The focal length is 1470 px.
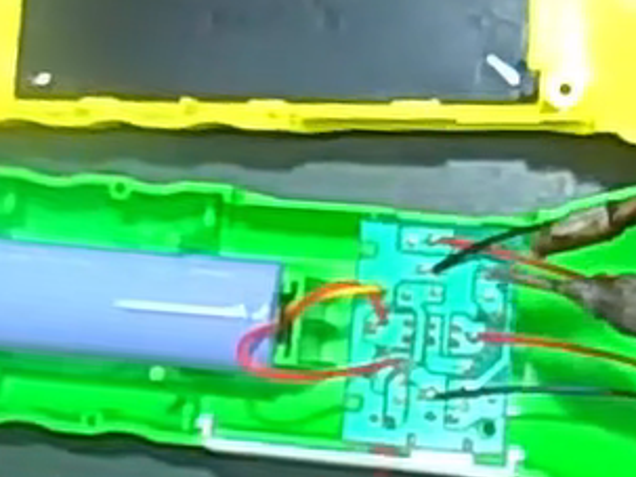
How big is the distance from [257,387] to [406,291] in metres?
0.04

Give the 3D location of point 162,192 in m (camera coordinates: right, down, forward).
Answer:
(-0.026, -0.008, 0.247)

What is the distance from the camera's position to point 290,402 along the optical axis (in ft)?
0.83

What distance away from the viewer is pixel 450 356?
231 millimetres

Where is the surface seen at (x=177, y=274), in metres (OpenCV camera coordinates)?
(-0.023, 0.006, 0.246)

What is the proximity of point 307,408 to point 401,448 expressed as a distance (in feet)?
0.08

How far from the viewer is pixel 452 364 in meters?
0.23

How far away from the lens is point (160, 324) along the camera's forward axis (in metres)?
0.24

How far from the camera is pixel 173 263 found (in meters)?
0.25

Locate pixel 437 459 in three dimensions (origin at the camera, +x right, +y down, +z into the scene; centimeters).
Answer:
(1.9, 3.4, 23.1)

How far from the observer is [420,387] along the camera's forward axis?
0.23 metres

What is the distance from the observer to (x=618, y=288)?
197 mm

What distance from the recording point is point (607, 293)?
7.80 inches

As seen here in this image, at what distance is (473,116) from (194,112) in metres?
0.05

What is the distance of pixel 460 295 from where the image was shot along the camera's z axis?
232 mm

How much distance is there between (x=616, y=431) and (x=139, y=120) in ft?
0.32
